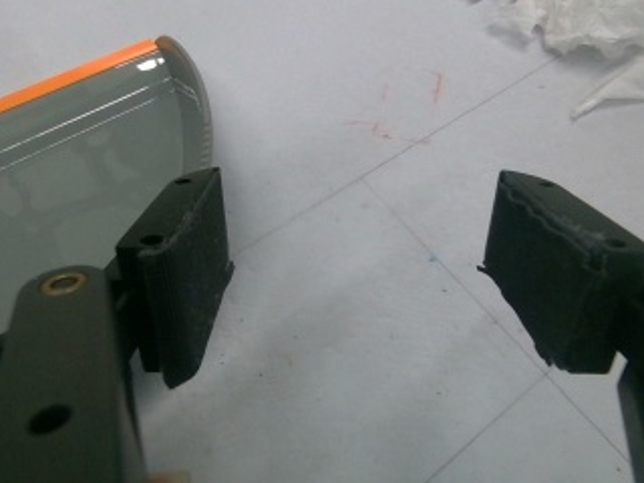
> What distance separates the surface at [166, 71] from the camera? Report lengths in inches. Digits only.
7.7
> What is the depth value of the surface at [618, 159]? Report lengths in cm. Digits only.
17.0
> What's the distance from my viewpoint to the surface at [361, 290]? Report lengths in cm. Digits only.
14.9
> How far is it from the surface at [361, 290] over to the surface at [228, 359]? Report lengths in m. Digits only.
0.049
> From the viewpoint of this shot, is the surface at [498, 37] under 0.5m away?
yes
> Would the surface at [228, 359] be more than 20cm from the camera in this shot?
no
